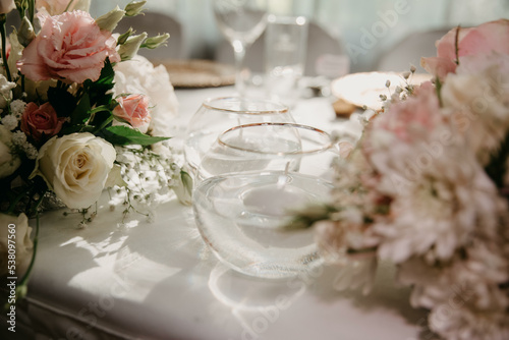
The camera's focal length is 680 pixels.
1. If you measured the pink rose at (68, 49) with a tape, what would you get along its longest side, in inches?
3.2 inches.
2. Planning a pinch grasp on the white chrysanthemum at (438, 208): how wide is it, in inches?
3.1 inches.
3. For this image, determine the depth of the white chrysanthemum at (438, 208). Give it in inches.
16.4 inches.
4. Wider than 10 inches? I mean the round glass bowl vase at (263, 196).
No.
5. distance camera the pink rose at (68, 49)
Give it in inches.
22.5 inches.
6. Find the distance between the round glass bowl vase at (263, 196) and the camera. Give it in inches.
20.5 inches.
